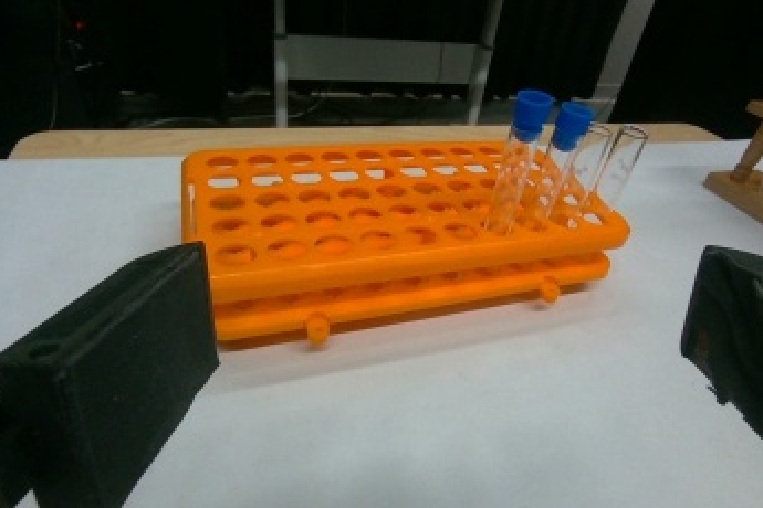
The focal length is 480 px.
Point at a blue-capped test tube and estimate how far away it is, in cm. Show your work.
Pixel: (534, 102)
Edges: (493, 230), (538, 91)
Size in the image = sqrt((538 - 493)^2 + (230 - 91)^2) = 146 px
Physical size: about 7.4 cm
Distance = focal length * physical size / size in the image = 480 * 7.4 / 146 = 24.3 cm
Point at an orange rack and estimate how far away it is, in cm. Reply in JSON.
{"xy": [339, 228], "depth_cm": 24.3}
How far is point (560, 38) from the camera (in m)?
2.36
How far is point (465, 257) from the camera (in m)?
0.25
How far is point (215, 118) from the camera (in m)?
1.63
